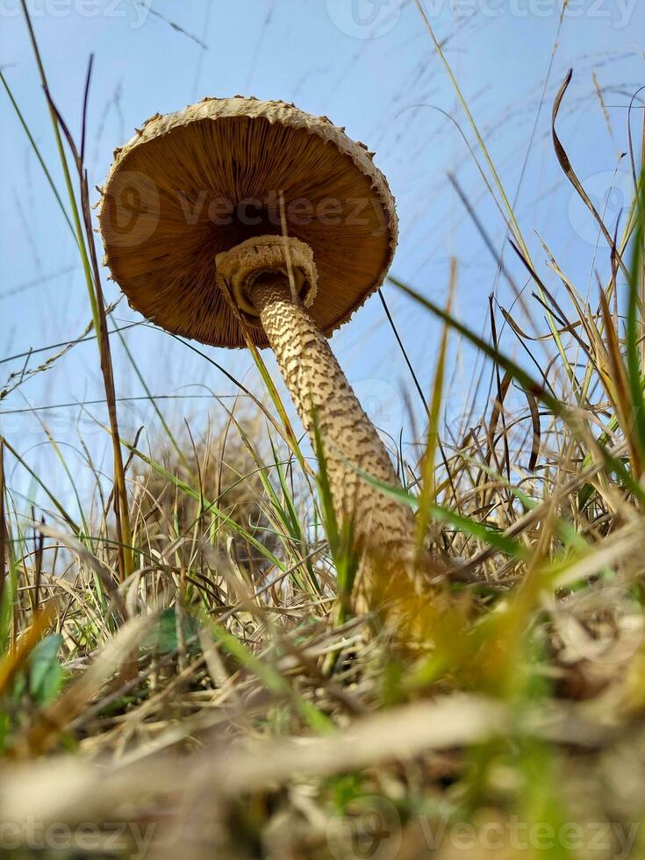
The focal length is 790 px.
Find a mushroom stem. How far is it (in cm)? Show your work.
Position in the image: (333, 418)
Endpoints: (265, 275), (399, 547)
Size in pixels = sqrt((399 - 265)**2 + (547 - 275)**2) = 303 px
Physical size ~ 15.1 cm
Distance from the camera = focal length * physical size / size in pixels = 790 * 15.1 / 303 = 39.4 cm
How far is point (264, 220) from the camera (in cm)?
51.1
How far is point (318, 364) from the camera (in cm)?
41.5
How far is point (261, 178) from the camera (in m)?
0.48
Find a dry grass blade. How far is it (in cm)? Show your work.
Position in the image: (574, 177)
Endpoints: (556, 95), (625, 275)
Size in pixels = sqrt((625 - 556)**2 + (275 - 95)**2) = 193 px
Physical size ~ 9.6 cm
Distance from the camera = focal length * physical size / size in pixels = 790 * 9.6 / 193 = 39.3 cm
